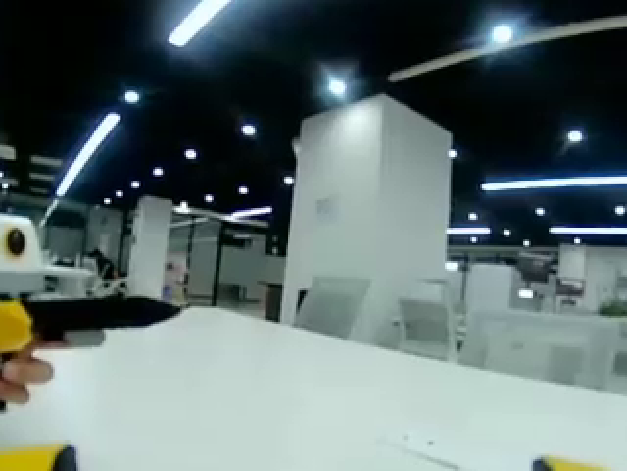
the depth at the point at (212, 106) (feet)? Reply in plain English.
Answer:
The range from the camera to the point at (212, 106) is 12.4 feet.
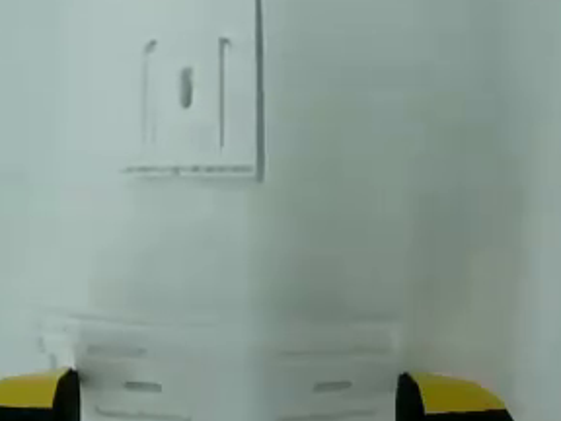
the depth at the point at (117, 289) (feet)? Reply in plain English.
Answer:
The range from the camera to the point at (117, 289) is 0.4 feet.
